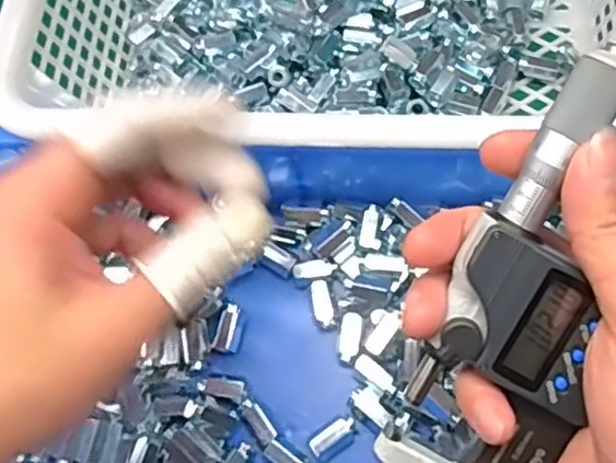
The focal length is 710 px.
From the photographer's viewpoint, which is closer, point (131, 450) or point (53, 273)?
point (53, 273)

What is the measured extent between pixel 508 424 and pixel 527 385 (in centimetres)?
1.2

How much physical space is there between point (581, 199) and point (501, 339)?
47 millimetres

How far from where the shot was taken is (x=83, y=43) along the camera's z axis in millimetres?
359

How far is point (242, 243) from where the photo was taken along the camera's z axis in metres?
0.242

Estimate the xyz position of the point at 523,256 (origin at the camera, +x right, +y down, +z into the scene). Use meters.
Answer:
(0.062, 0.007, 0.202)

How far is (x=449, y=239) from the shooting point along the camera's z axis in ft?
0.711

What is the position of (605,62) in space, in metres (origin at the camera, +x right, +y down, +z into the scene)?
(0.087, -0.049, 0.197)

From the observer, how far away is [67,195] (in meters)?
0.224

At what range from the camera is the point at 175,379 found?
0.341 metres

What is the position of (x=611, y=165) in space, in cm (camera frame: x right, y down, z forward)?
(8.6, -1.9, 19.5)

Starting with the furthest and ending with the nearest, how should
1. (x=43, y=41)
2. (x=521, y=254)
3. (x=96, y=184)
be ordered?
(x=43, y=41), (x=96, y=184), (x=521, y=254)

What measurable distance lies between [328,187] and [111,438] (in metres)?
0.149

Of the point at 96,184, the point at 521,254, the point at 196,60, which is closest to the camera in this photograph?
the point at 521,254

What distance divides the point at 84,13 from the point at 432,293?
9.75 inches

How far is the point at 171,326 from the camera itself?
34.2 cm

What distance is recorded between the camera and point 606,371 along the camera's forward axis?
18.1cm

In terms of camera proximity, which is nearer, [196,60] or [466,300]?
[466,300]

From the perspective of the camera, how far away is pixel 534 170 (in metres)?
0.205

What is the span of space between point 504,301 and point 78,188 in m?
0.133

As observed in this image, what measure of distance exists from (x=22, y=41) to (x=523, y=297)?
24.7 cm

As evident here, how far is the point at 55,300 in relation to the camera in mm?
217

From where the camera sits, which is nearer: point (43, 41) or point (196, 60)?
point (43, 41)
